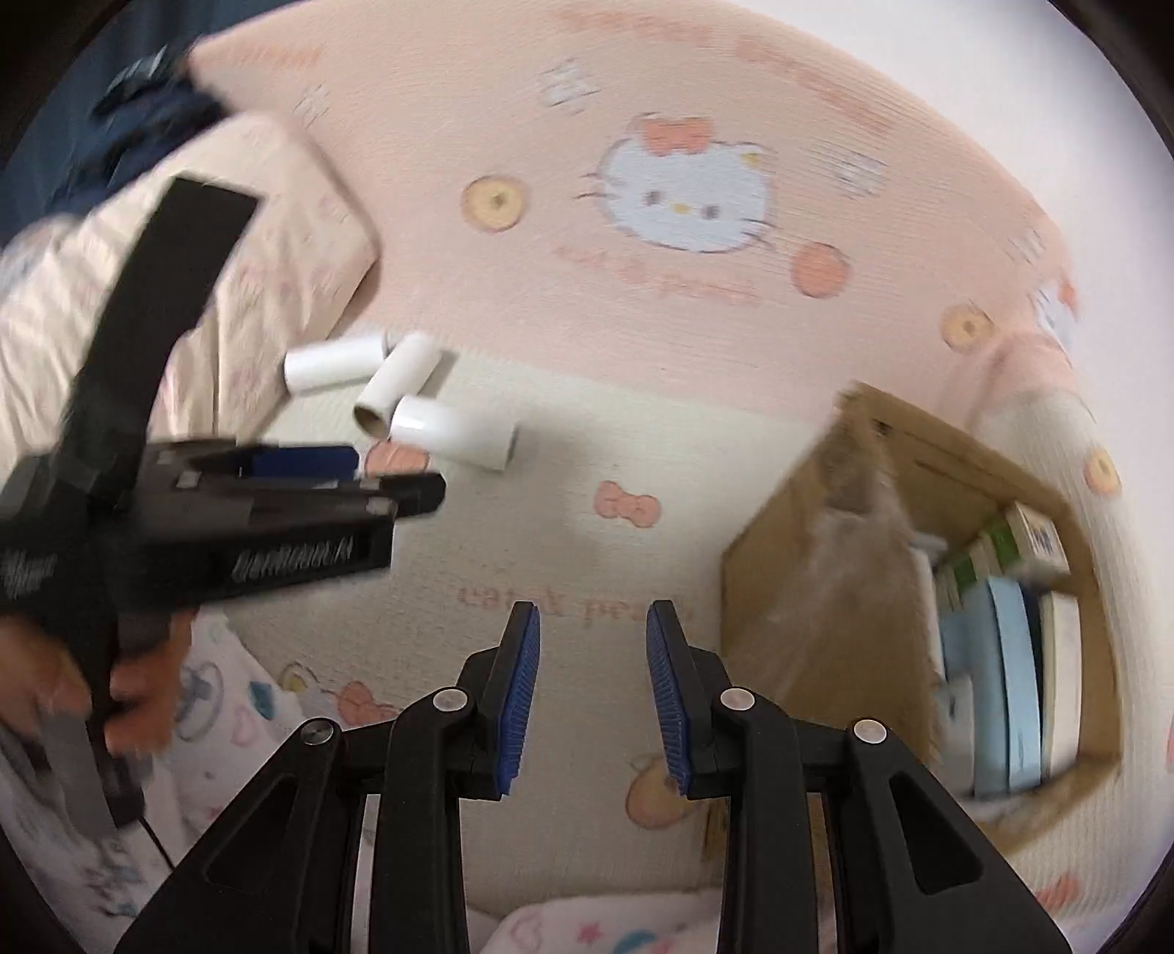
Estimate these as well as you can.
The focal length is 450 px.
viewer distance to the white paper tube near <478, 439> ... 370 mm
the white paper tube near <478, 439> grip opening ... 42 mm
